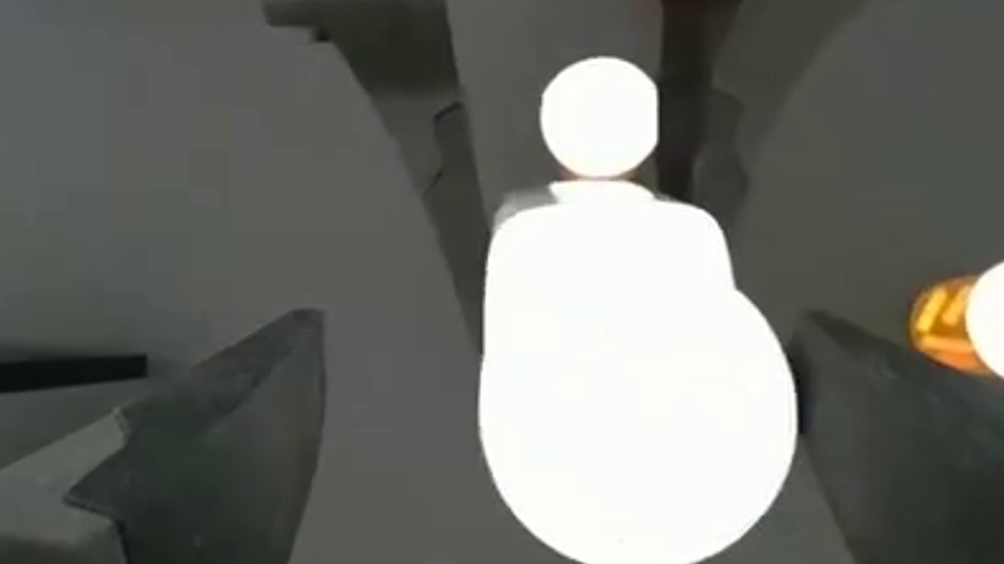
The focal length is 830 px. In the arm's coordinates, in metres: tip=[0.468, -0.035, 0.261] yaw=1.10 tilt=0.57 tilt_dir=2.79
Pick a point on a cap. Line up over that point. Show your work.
Cap: pixel (637, 389)
Where the gripper would land: (558, 351)
Error right in the picture ~ 0.009 m
Error up in the picture ~ -0.005 m
Picture right, in the arm's axes = (cos(yaw), sin(yaw)) = (cos(1.10), sin(1.10)) = (0.454, 0.891)
Picture up, in the arm's axes = (-sin(yaw), cos(yaw)) = (-0.891, 0.454)
Move = error right * picture right + error up * picture up = 0.009 * (0.454, 0.891) + (-0.005) * (-0.891, 0.454) = (0.009, 0.006) m
Target = tip + move = (0.468, -0.035) + (0.009, 0.006) = (0.477, -0.029) m
Distance to move = sqrt(0.009**2 + 0.006**2) = 0.011 m
Lined up to begin with (within 0.02 m)? 0.011 < 0.02, so yes
